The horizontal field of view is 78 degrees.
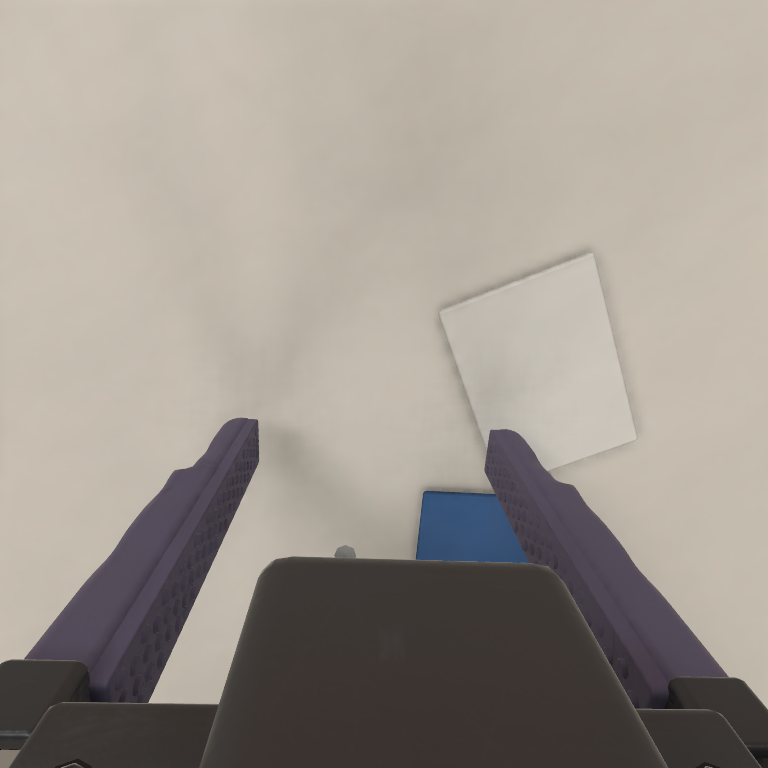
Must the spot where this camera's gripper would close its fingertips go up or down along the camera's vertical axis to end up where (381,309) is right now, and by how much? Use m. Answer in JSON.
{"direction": "up", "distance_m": 0.050}

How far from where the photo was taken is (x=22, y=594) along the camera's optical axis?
20.8 cm

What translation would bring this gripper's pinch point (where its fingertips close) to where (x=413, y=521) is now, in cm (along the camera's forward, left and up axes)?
(3.6, -1.6, -3.8)

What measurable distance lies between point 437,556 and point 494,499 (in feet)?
0.12

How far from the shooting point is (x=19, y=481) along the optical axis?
192 mm

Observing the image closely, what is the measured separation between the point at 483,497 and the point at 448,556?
0.03m

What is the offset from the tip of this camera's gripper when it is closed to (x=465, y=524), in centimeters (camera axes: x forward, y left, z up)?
(3.4, -3.8, -3.8)

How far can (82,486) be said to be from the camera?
193 mm

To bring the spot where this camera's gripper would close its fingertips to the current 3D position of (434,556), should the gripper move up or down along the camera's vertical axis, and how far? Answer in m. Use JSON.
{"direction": "down", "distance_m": 0.054}

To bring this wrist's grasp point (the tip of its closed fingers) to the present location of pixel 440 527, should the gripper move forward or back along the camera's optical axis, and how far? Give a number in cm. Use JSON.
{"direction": "forward", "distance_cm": 3.4}

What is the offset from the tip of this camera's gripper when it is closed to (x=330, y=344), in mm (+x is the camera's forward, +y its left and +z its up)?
(11, 17, 37)

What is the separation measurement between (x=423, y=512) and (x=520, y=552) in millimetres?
48

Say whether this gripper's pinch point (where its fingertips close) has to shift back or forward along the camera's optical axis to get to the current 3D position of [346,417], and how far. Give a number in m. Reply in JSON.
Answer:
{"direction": "forward", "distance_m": 0.021}

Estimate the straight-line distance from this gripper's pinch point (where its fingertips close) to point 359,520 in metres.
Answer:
0.05

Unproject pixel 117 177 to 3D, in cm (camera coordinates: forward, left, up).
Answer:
(15.9, 9.0, 7.0)

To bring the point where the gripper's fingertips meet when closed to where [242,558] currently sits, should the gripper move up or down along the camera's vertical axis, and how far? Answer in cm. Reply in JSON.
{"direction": "down", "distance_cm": 5.5}

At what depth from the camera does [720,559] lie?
0.21 m

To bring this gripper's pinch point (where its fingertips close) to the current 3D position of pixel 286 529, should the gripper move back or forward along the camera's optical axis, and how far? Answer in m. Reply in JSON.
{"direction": "forward", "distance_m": 0.035}

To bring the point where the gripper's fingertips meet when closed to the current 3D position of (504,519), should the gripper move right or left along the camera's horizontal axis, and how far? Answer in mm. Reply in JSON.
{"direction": "right", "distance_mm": 55}

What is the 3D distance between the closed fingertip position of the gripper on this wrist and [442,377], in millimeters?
40
